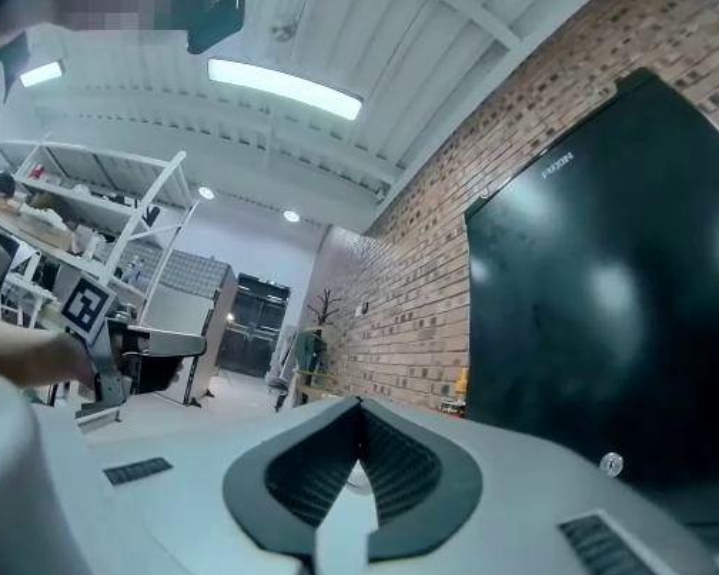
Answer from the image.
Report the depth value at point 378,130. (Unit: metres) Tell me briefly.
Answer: Approximately 1.8 m.
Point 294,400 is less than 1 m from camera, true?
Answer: no
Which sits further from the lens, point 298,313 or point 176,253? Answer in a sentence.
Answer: I think point 298,313.
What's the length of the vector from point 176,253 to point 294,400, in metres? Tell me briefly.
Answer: roughly 2.4 m
